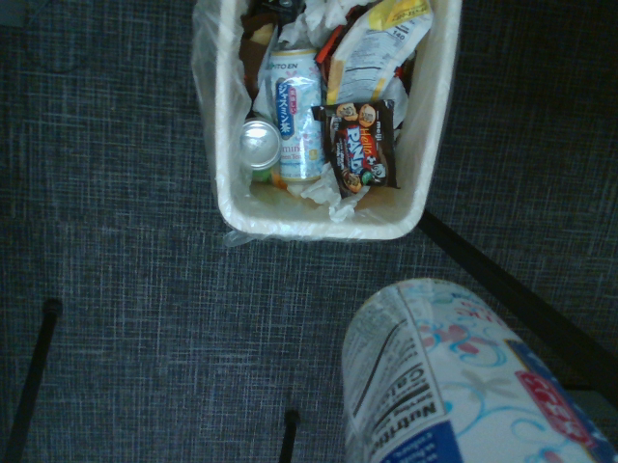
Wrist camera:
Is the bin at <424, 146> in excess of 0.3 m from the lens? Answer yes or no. yes
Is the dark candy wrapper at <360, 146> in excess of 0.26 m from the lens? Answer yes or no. yes
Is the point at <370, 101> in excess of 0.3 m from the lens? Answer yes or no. yes
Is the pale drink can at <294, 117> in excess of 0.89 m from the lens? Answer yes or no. no
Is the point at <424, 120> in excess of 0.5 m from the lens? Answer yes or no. yes
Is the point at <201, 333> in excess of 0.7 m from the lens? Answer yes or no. yes
